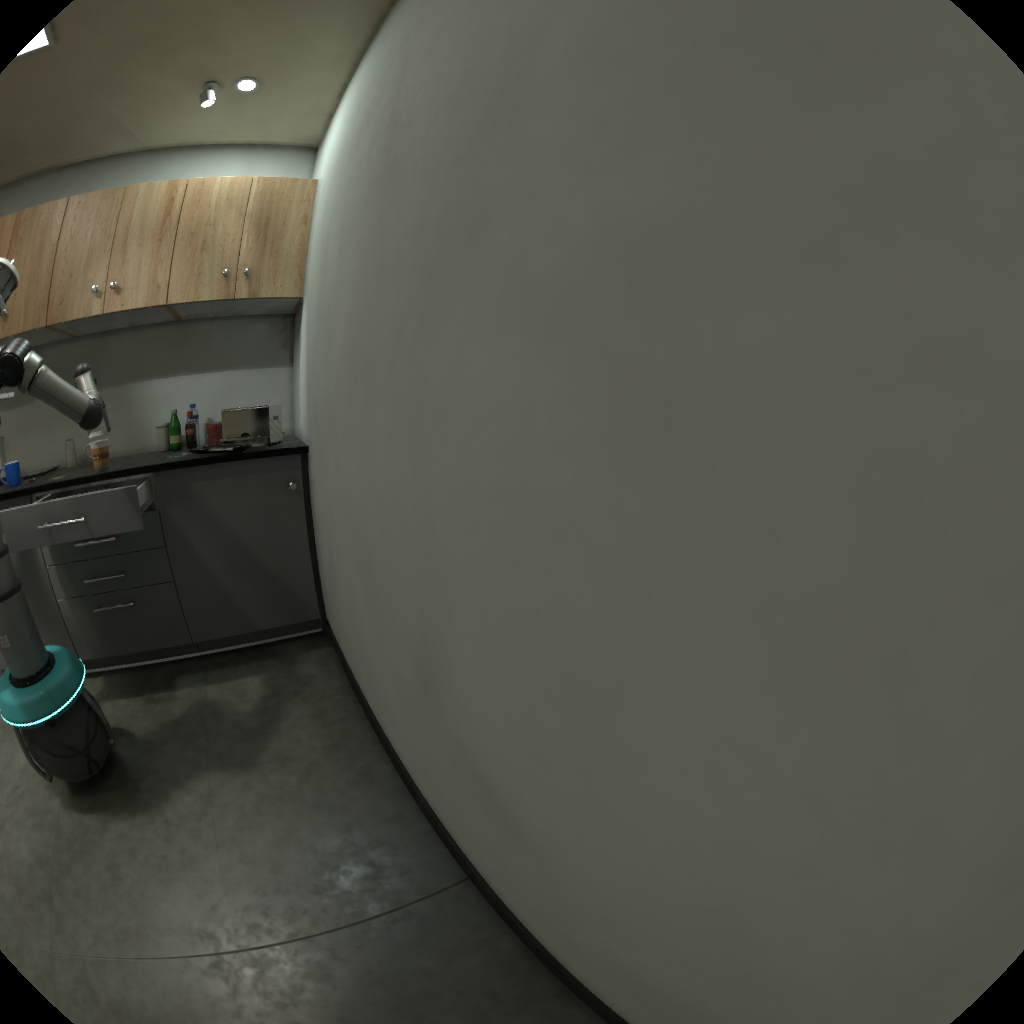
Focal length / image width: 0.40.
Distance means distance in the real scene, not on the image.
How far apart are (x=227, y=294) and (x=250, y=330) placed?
0.381 meters

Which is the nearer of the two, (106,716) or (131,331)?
(106,716)

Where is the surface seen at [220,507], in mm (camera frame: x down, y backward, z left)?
(-17, -1254, 1094)

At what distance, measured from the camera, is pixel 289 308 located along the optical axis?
61.08 inches

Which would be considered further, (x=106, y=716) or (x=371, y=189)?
(x=106, y=716)

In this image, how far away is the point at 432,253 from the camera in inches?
16.39

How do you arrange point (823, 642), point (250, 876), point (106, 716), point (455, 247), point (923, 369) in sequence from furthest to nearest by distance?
point (106, 716) → point (250, 876) → point (455, 247) → point (823, 642) → point (923, 369)

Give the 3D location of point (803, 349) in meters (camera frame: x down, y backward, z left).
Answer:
(-0.075, -0.143, -0.134)

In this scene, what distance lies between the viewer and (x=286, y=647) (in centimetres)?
151.5

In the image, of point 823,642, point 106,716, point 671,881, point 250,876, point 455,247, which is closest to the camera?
point 823,642

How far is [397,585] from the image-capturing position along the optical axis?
65.5 cm

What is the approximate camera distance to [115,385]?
1.202m

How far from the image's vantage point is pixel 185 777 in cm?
75.8

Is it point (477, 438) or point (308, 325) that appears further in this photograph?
point (308, 325)

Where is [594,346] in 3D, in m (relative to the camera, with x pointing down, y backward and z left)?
(-0.109, -0.249, -0.054)

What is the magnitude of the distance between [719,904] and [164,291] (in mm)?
2142

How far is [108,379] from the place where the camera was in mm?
1169

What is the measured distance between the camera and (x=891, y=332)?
10.6 cm

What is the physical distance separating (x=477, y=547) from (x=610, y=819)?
300 mm

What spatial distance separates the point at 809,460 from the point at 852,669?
104 millimetres

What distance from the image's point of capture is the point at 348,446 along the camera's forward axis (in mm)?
826

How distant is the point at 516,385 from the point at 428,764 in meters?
0.771

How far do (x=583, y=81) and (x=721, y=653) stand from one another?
0.430 metres
